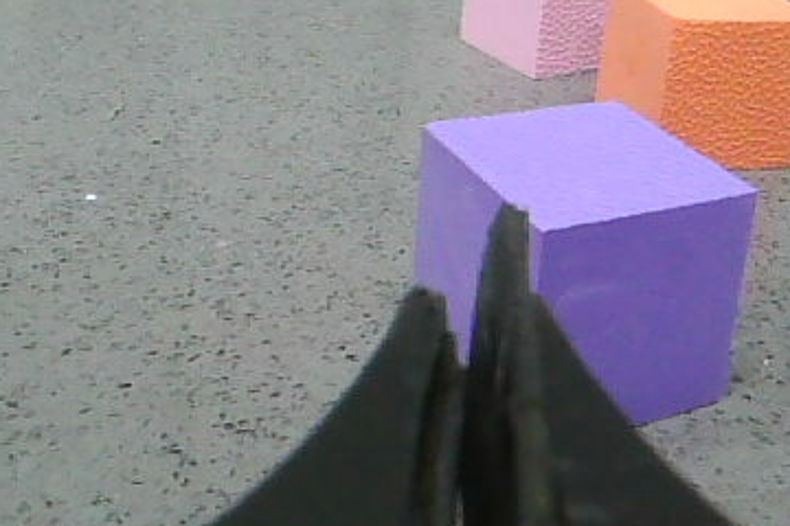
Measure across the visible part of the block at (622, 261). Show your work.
True size ≈ 8.2 cm
Edge pixels: (418, 231), (743, 280)
Apparent size = √((743 − 418)² + (280 − 231)²) = 329 px
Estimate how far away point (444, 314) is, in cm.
11.5
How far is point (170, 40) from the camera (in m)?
0.49
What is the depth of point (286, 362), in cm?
27.2
